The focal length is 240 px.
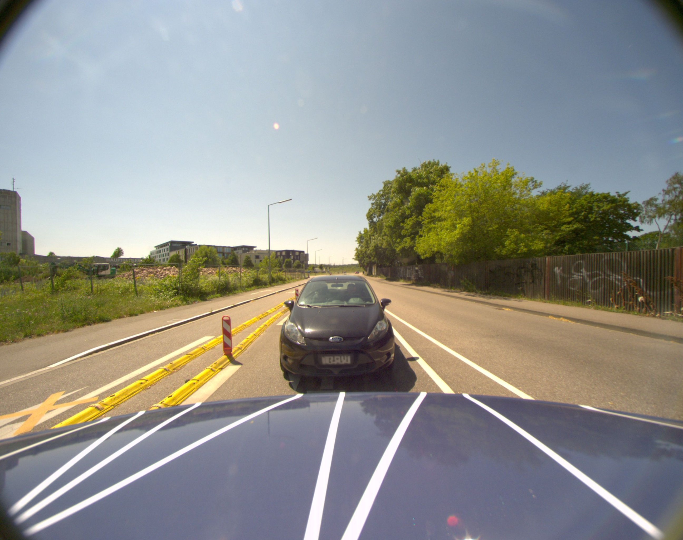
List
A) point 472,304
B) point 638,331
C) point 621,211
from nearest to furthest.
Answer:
point 638,331
point 472,304
point 621,211

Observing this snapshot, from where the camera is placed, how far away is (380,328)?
3.43 meters

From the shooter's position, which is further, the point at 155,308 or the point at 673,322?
the point at 155,308

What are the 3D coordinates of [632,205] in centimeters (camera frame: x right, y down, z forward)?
(5105, -1183, 4235)

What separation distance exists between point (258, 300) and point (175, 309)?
174 inches

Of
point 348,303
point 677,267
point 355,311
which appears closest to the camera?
point 355,311

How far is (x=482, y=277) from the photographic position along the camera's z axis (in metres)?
15.3

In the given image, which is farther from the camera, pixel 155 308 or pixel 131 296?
pixel 131 296

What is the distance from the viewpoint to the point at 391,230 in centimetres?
2501

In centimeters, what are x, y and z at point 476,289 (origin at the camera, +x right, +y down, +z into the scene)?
(855, 110, 1534)

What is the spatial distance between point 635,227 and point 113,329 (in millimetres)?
71398

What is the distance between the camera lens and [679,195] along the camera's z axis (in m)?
45.4

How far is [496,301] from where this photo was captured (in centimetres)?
1220

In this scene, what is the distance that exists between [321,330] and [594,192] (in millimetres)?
69633

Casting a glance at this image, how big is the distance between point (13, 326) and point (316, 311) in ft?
26.8

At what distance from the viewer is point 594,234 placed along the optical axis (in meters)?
50.3

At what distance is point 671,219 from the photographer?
46.1 metres

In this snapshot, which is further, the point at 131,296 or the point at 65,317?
the point at 131,296

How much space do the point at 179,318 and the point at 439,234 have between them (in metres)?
15.1

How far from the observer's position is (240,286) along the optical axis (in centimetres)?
1848

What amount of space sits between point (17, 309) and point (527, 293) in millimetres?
22333

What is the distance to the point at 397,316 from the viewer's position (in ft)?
28.5

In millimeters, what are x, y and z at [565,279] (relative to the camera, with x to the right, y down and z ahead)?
(9380, 264, 10104)
